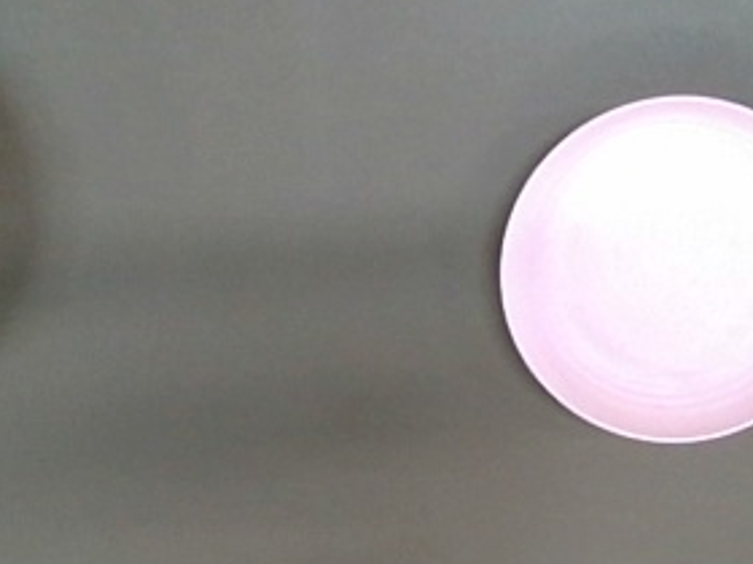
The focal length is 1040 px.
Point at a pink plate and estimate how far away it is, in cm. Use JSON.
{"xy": [679, 245], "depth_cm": 59.7}
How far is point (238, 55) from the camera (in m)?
0.587
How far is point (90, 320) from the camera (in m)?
0.619
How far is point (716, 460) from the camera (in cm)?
62.7
